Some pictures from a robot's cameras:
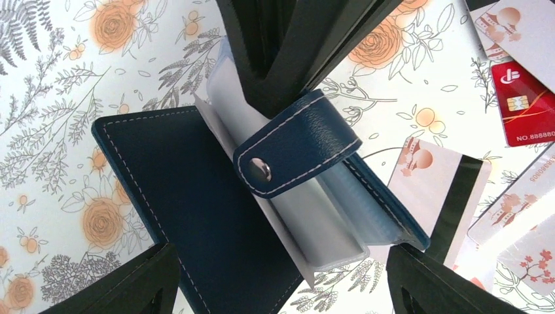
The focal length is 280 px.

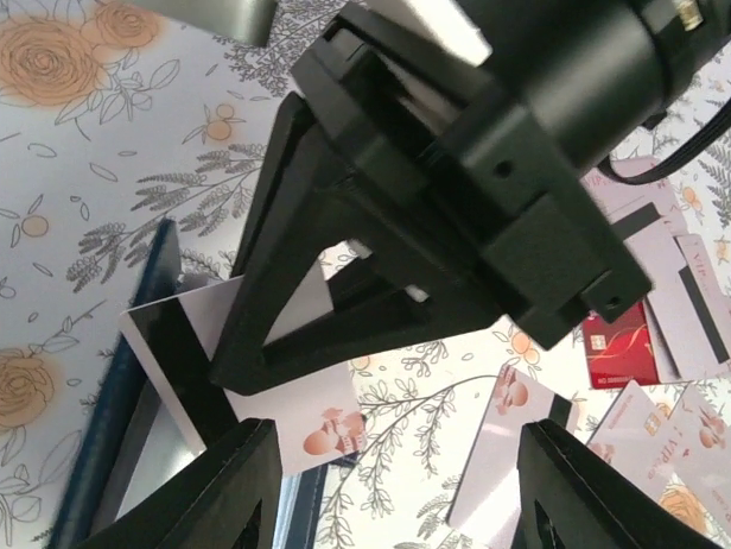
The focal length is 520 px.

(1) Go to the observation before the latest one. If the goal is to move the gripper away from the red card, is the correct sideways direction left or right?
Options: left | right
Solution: left
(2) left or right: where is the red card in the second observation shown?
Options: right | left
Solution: right
